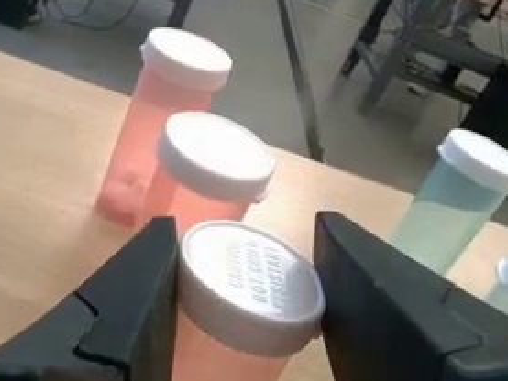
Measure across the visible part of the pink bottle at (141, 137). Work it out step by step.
True span ≈ 6.9 cm
Edge pixels: (99, 212), (199, 37)
Span in pixels = √((199 - 99)² + (212 - 37)²) = 202 px
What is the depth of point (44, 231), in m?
0.19
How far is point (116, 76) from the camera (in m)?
2.69
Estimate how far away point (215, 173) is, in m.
0.12
